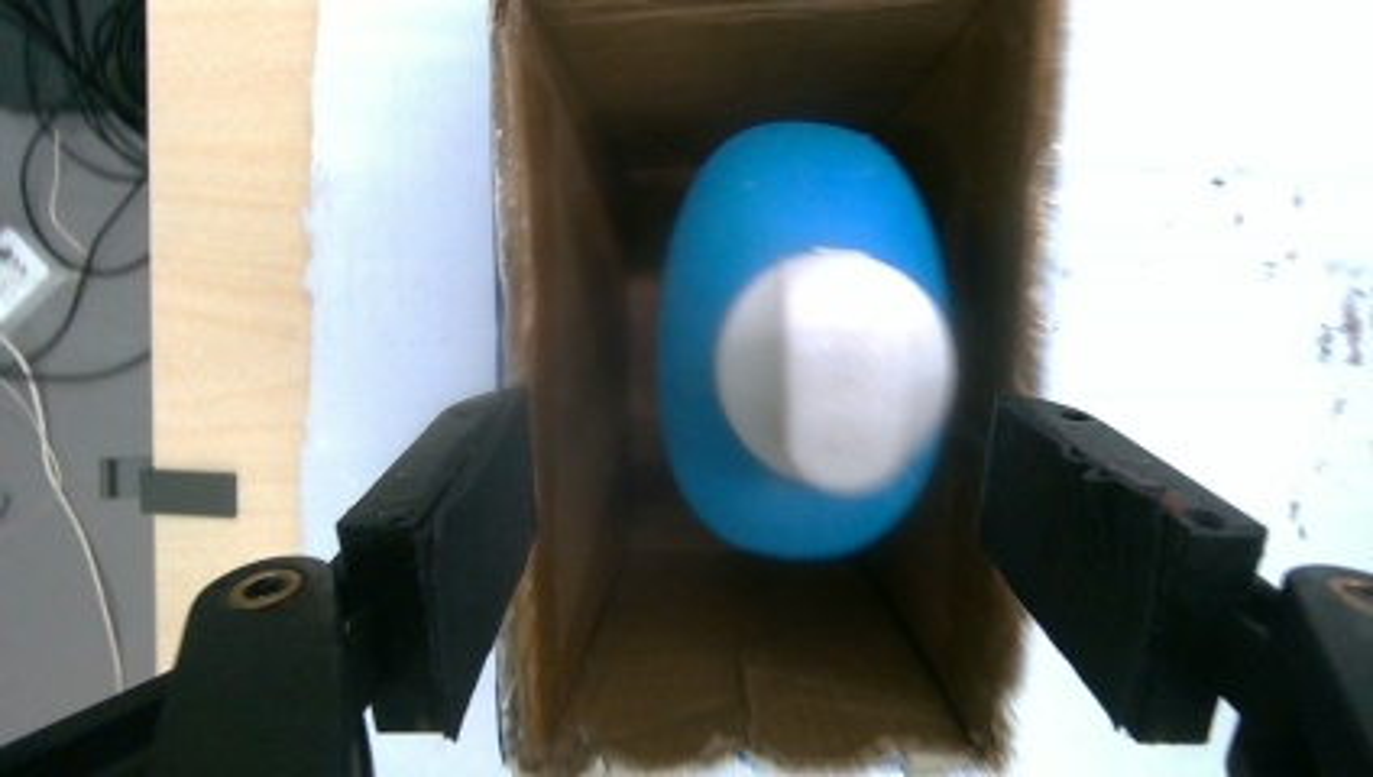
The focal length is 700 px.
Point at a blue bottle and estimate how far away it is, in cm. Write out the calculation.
Pixel: (730, 228)
Opposite edges: (807, 124), (807, 558)
Apparent span = 558 - 124 = 434 px
Real span ≈ 8.2 cm
Distance = focal length · real span / apparent span = 700 · 8.2 / 434 = 13.2 cm
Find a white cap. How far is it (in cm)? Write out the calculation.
Pixel: (833, 390)
Opposite edges: (736, 306), (933, 430)
Apparent span = √((933 - 736)² + (430 - 306)²) = 233 px
Real span ≈ 3.4 cm
Distance = focal length · real span / apparent span = 700 · 3.4 / 233 = 10.2 cm
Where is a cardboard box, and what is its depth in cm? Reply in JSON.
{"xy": [558, 487], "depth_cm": 15.0}
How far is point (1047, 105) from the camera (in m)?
0.12
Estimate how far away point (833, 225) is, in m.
0.12
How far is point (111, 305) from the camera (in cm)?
93.9
